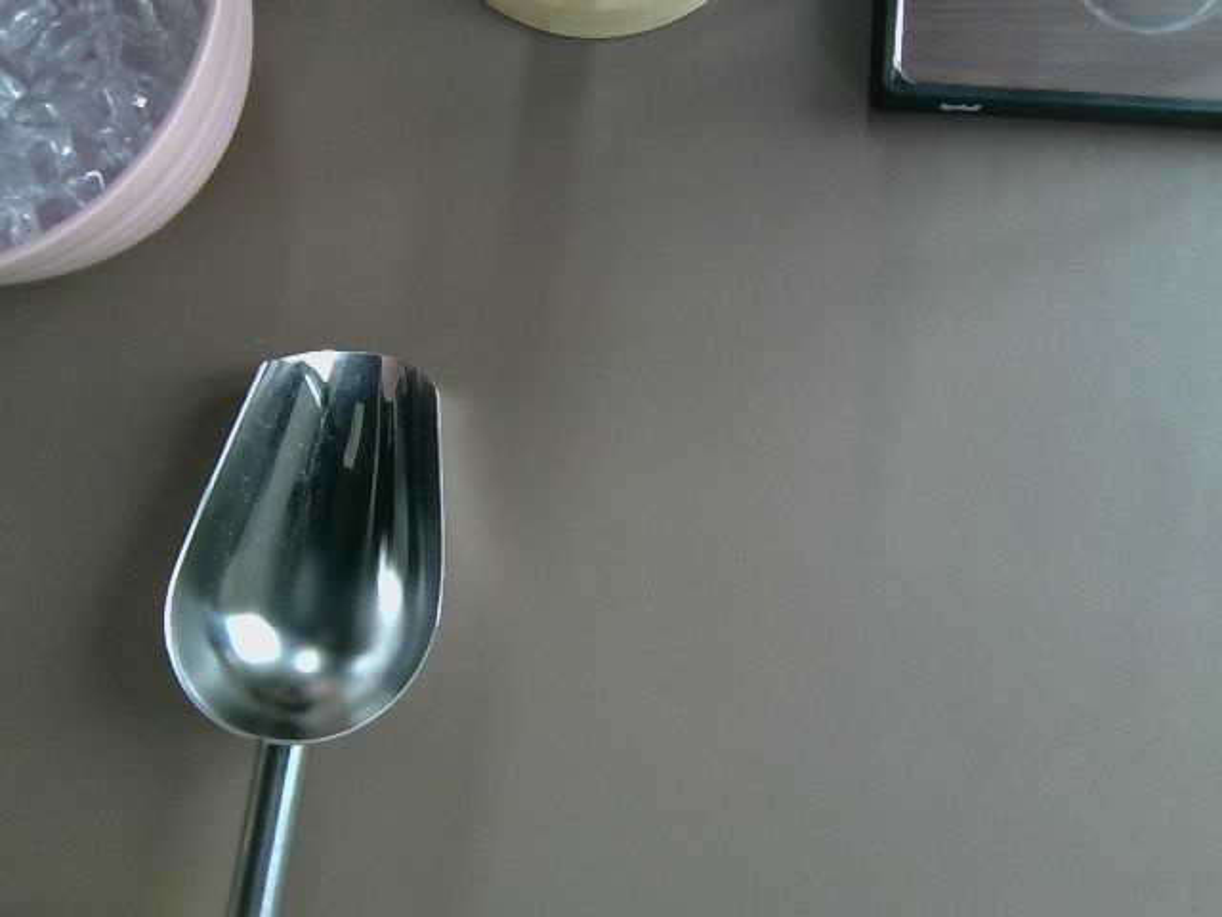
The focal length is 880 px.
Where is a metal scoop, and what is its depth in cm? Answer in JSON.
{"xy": [302, 602], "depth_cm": 33.6}
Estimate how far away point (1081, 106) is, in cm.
35.8
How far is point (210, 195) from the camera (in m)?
0.363
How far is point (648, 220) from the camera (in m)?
0.364
